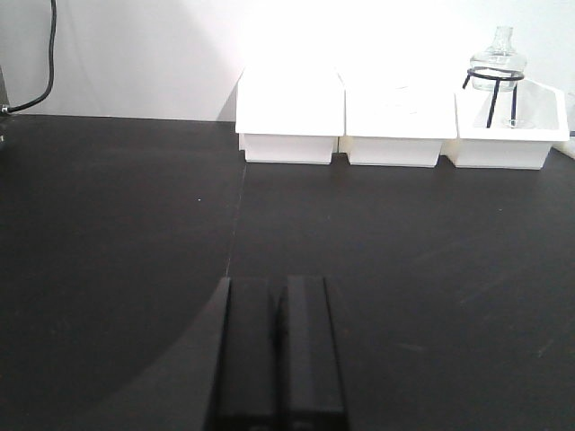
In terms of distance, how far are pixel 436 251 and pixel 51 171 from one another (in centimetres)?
50.8

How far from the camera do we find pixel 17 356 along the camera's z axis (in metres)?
0.325

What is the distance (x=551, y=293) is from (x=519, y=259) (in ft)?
0.178

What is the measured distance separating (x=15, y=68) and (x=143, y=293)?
641 mm

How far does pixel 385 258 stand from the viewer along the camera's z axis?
1.479 feet

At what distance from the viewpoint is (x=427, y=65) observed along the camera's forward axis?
814 mm

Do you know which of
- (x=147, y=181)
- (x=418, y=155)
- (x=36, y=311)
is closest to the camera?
(x=36, y=311)

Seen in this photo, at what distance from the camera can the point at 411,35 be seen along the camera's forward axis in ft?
2.588

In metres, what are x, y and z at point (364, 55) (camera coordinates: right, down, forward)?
(0.160, -0.253, 0.805)

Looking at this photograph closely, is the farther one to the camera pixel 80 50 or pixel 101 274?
pixel 80 50

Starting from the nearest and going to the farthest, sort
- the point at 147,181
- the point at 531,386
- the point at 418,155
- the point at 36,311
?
the point at 531,386
the point at 36,311
the point at 147,181
the point at 418,155

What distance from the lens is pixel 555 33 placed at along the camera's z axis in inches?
31.03

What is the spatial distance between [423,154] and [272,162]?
22.5cm

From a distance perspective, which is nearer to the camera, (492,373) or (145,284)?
(492,373)

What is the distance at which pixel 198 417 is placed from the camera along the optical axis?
6.6 cm

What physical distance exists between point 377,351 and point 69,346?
0.231 metres

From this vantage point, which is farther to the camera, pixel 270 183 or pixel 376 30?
pixel 376 30

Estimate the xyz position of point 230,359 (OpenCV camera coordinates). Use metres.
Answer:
(-0.009, 0.033, 0.089)

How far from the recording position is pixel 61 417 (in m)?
0.281

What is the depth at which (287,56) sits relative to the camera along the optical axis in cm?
80.6

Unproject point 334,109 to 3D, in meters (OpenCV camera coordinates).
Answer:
(0.085, -0.123, 0.639)

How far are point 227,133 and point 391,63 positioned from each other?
1.064 ft

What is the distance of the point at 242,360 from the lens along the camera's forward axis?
0.085 meters
